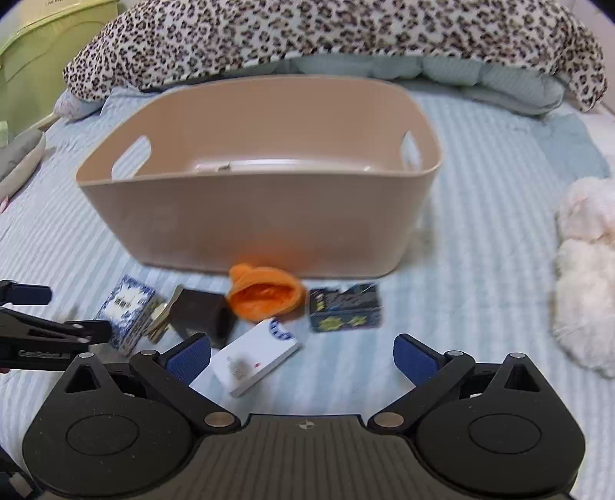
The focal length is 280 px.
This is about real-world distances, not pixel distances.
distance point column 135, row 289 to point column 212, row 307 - 0.088 metres
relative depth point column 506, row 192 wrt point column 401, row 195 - 0.139 metres
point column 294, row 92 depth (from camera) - 0.283 metres
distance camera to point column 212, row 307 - 0.202 metres
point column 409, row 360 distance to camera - 0.119 metres
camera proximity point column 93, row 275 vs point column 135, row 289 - Point column 135, row 289
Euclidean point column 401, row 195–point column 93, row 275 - 0.317 metres
